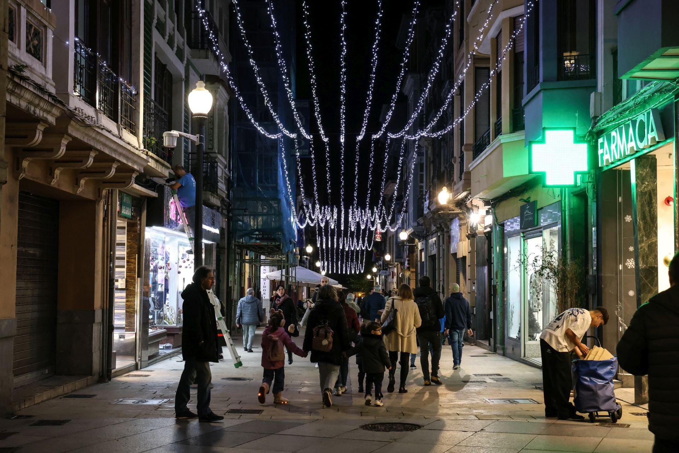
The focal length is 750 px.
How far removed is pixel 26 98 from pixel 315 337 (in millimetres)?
5041

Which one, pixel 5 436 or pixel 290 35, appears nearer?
pixel 5 436

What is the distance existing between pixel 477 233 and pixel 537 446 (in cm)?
1690

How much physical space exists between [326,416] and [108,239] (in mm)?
6190

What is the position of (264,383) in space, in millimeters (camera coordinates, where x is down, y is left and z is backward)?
(2345, 1126, -11195)

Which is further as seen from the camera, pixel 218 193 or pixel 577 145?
pixel 218 193

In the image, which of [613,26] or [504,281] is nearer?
[613,26]

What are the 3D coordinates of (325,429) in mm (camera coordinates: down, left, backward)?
(2439, 172, -8969)

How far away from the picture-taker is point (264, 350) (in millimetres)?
11266

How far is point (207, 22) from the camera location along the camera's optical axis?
2233 centimetres

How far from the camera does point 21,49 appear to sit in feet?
31.8

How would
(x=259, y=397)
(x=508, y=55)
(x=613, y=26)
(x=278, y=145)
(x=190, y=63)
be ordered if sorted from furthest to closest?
(x=278, y=145), (x=190, y=63), (x=508, y=55), (x=613, y=26), (x=259, y=397)

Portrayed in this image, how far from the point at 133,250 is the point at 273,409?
6963 mm

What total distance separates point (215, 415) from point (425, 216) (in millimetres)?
28183

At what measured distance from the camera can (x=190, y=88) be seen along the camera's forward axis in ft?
72.5

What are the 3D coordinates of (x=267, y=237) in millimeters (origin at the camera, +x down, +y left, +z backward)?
(435, 2919, -30156)

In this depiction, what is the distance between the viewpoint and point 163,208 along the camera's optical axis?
1714 cm

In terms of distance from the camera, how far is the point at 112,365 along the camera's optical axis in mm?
14148

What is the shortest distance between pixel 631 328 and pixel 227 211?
24.6 metres

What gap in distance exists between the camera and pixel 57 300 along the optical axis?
531 inches

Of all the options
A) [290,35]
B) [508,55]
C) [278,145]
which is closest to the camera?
[508,55]

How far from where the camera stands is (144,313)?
16688mm

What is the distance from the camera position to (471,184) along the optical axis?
69.8 ft
